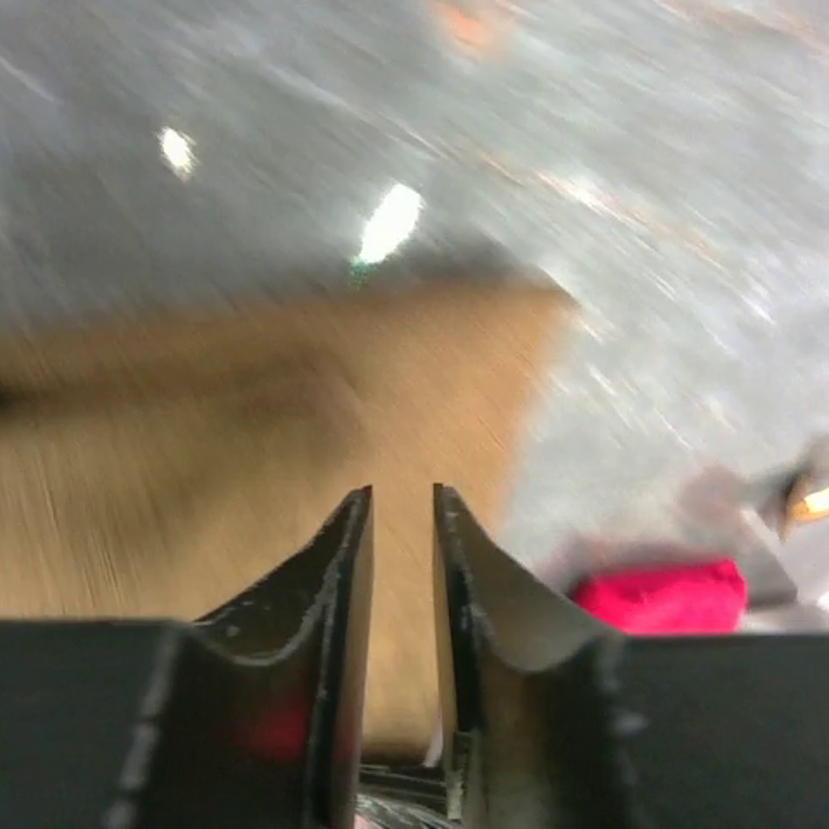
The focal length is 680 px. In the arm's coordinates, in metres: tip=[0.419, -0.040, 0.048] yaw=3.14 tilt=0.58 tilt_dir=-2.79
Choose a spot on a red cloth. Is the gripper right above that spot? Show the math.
Red cloth: pixel (688, 600)
Going straight down, the gripper lands at: (339, 428)
Error right in the image ≈ 0.205 m
Error up in the image ≈ -0.221 m
Image right, in the arm's axes = (cos(yaw), sin(yaw)) = (cos(3.14), sin(3.14)) = (-1.000, 0.002)
Image up, in the arm's axes = (-sin(yaw), cos(yaw)) = (-0.002, -1.000)
Move = error right × image right + error up × image up = 0.205 × (-1.000, 0.002) + (-0.221) × (-0.002, -1.000) = (-0.205, 0.221) m
Target = tip + move = (0.419, -0.040) + (-0.205, 0.221) = (0.214, 0.181) m
Length of the move = √((-0.205)² + 0.221²) = 0.301 m
Lined up (within 0.02 m)? 0.301 ≥ 0.02, so no
